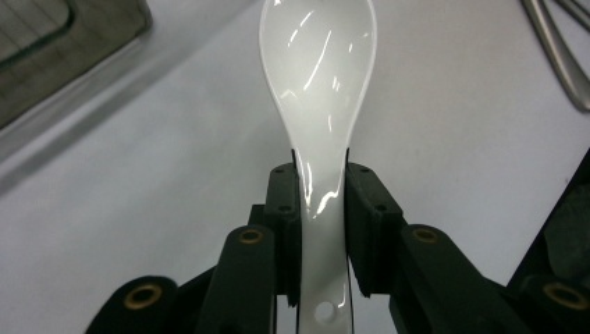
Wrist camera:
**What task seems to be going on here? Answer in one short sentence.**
The gripper seems to be picking up or moving a white spoon.

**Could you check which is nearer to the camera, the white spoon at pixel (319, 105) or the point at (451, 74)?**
white spoon at pixel (319, 105)

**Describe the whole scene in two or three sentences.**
A black two-jaw gripper holds a glossy white spoon by its handle, above a pale, smooth surface. Part of a grey-brown, tray-like object is visible at the top left, and shiny metal rods or handles are at the top right. Something dark sits at the right edge.

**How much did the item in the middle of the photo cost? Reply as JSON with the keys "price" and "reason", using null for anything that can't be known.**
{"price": null, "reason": "The photo doesn't show what the item cost."}

